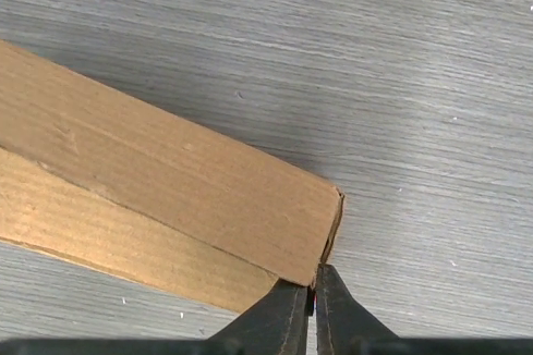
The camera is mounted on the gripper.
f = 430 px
Q: Looking at the image, does the cardboard at (126, 190) sit to the right of the end effector?
A: No
